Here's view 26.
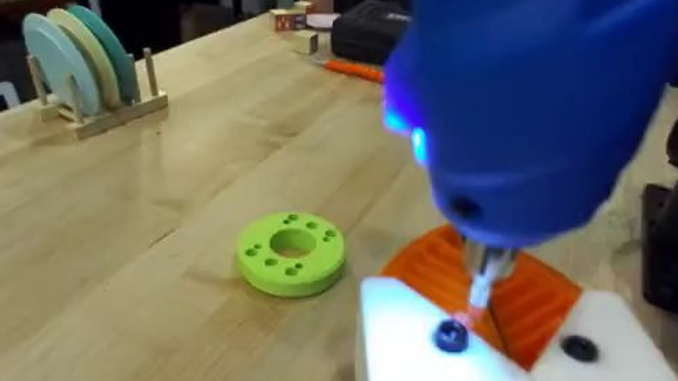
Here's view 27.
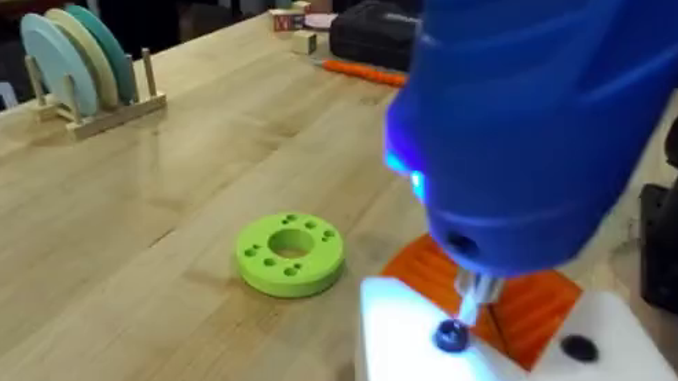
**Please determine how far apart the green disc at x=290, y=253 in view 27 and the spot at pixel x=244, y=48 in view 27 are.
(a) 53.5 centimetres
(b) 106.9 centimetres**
(a)

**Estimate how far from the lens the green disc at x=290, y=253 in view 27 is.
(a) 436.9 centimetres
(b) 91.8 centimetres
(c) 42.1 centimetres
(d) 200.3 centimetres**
(c)

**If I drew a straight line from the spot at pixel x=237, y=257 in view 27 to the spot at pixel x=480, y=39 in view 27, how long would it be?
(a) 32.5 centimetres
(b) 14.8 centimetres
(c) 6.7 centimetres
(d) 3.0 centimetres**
(a)

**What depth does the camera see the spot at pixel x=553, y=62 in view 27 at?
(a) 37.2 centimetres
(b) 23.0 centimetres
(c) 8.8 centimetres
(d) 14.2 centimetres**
(c)

